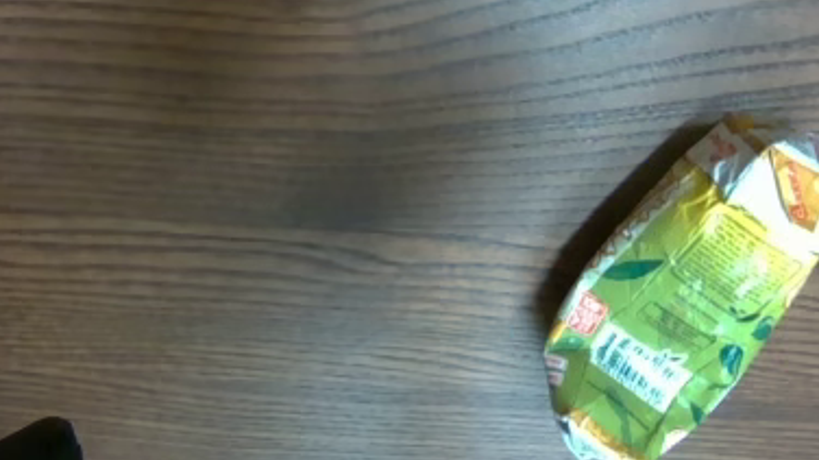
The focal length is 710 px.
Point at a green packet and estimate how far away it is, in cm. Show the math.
Location: (674, 306)
Edge pixels: (569, 447), (804, 133)
Apparent span = sqrt((804 - 569)^2 + (447 - 133)^2) = 392 px
True span: about 14.1 cm
Depth = focal length * true span / apparent span = 710 * 14.1 / 392 = 25.5 cm
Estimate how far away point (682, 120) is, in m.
0.271
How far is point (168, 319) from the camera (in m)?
0.299
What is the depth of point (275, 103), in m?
0.269
